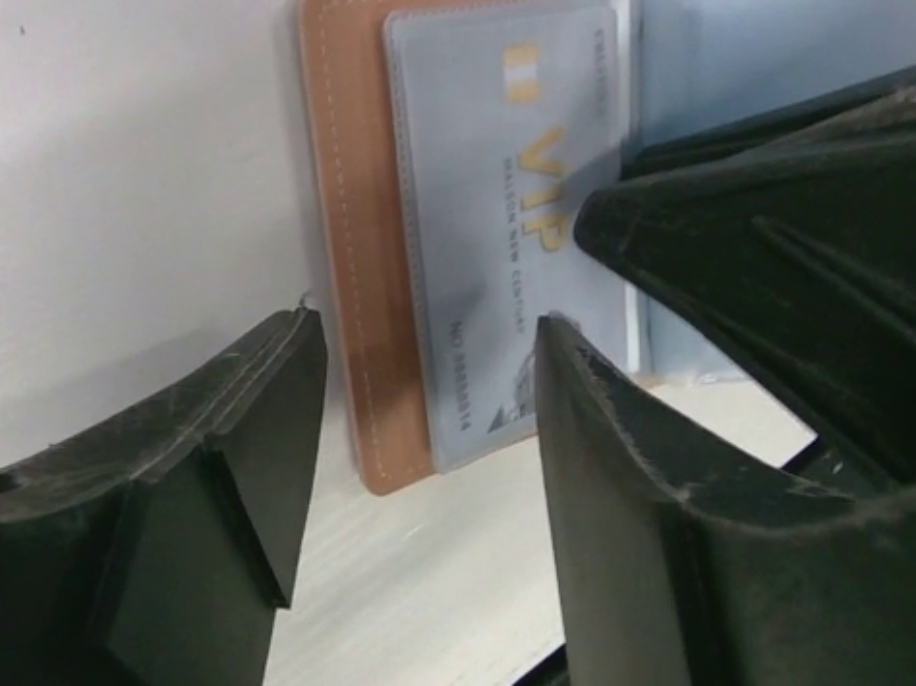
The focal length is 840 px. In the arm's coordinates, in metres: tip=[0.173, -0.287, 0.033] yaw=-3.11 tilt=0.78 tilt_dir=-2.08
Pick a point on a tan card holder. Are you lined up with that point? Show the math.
Tan card holder: at (346, 8)
Going straight down, the gripper lands at: (379, 293)
Gap right in the picture: about -0.005 m
Gap up in the picture: about 0.055 m
Picture right, in the arm's axes = (cos(yaw), sin(yaw)) = (cos(-3.11), sin(-3.11)) = (-1.000, -0.032)
Picture up, in the arm's axes = (-sin(yaw), cos(yaw)) = (0.032, -1.000)
Move = gap right * picture right + gap up * picture up = -0.005 * (-1.000, -0.032) + 0.055 * (0.032, -1.000) = (0.007, -0.055) m
Goal = tip + move = (0.173, -0.287) + (0.007, -0.055) = (0.180, -0.342) m
Distance to move = sqrt(0.007^2 + (-0.055)^2) = 0.055 m
Lined up (within 0.02 m)? 0.055 >= 0.02, so no
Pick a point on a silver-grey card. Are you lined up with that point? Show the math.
Silver-grey card: at (505, 80)
Going straight down, the gripper lands at: (379, 293)
Gap right in the picture: about 0.027 m
Gap up in the picture: about 0.041 m
Picture right, in the arm's axes = (cos(yaw), sin(yaw)) = (cos(-3.11), sin(-3.11)) = (-1.000, -0.032)
Picture up, in the arm's axes = (-sin(yaw), cos(yaw)) = (0.032, -1.000)
Move = gap right * picture right + gap up * picture up = 0.027 * (-1.000, -0.032) + 0.041 * (0.032, -1.000) = (-0.026, -0.042) m
Goal = tip + move = (0.173, -0.287) + (-0.026, -0.042) = (0.147, -0.329) m
Distance to move = sqrt((-0.026)^2 + (-0.042)^2) = 0.049 m
Lined up (within 0.02 m)? 0.049 >= 0.02, so no
